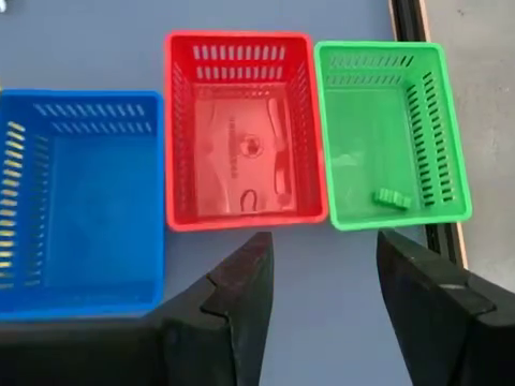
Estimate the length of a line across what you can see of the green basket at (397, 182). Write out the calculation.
Real size ≈ 15.2 cm
Edge pixels: (384, 42), (402, 226)
Apparent size = sqrt((402 - 384)^2 + (226 - 42)^2) = 185 px
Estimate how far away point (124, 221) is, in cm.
28.6
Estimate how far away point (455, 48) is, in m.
1.375
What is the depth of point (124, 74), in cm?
31.3
